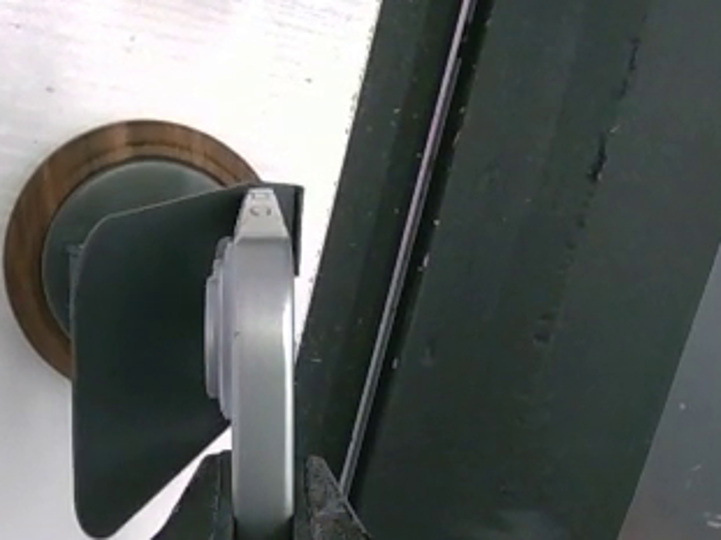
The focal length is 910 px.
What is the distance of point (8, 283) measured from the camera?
28.3cm

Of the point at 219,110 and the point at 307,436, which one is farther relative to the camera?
the point at 307,436

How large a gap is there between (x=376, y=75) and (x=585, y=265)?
11.2cm

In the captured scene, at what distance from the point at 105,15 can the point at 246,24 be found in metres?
0.045

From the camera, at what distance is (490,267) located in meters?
0.350

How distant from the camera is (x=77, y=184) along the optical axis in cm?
28.1

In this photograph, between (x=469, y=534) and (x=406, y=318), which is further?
(x=469, y=534)

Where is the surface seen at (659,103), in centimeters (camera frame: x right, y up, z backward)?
(11.1, 6.2, -36.1)

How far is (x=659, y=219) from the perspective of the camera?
0.372 meters

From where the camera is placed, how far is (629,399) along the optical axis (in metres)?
0.384

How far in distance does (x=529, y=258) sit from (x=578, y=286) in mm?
25

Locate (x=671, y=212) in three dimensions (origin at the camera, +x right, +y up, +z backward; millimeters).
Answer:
(121, 22, -373)

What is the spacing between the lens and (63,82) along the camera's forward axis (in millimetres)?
283

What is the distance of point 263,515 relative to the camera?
109mm

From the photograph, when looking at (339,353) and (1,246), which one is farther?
(339,353)

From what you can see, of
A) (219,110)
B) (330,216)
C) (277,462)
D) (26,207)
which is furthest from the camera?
(330,216)

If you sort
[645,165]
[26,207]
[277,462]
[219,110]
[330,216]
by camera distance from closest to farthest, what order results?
[277,462], [26,207], [219,110], [330,216], [645,165]

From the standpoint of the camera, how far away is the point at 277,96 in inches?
12.18

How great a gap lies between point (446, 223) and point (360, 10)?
8.0 centimetres

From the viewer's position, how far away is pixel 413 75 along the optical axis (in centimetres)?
33.0

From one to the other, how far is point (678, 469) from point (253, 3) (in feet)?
0.872

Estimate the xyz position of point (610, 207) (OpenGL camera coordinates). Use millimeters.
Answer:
(95, 23, -363)

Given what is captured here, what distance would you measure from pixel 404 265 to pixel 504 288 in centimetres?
4.1
